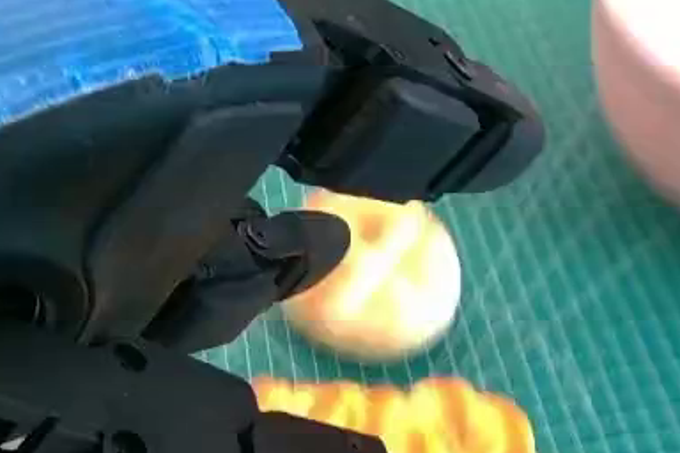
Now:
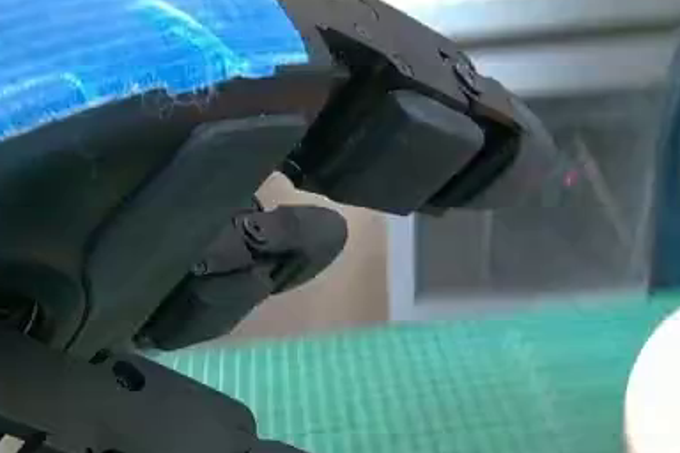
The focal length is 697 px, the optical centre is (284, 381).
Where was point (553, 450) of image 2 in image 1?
[517, 59]
